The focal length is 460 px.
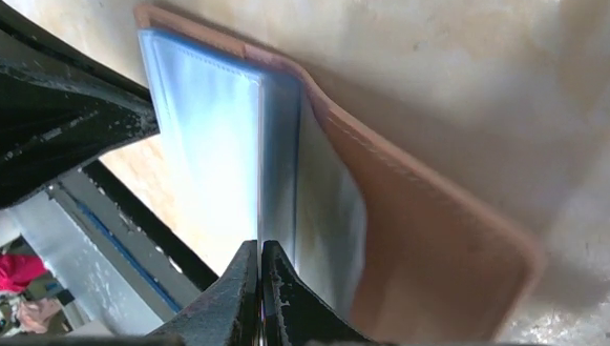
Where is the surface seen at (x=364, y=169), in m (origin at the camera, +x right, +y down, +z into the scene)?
(0.017, -0.001, 0.135)

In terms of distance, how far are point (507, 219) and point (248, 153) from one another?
3.41 inches

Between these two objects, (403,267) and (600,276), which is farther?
(403,267)

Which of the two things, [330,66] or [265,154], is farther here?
[265,154]

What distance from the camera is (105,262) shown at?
0.442 m

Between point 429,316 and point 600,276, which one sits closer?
point 600,276

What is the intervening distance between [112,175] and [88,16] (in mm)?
141

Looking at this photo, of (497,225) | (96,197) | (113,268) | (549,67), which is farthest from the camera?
(113,268)

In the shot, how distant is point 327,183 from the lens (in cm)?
14.6

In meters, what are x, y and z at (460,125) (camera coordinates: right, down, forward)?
(0.036, -0.011, 0.108)

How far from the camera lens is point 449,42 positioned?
100 millimetres

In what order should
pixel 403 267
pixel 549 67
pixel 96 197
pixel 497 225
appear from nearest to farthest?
1. pixel 549 67
2. pixel 497 225
3. pixel 403 267
4. pixel 96 197

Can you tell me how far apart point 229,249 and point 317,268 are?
71mm

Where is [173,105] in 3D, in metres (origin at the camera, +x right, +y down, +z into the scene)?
(-0.052, -0.026, 0.177)

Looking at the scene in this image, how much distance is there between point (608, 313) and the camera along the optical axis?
10.6cm

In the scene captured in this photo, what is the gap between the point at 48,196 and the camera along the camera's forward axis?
0.468 m

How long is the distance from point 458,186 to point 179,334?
0.077 meters

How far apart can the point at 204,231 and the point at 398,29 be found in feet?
0.554

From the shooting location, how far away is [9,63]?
0.127 m

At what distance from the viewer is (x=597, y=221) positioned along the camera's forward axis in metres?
0.097

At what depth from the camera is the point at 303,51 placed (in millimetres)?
129

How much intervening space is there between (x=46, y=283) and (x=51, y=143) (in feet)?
11.148

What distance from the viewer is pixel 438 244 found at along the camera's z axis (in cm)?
13.0
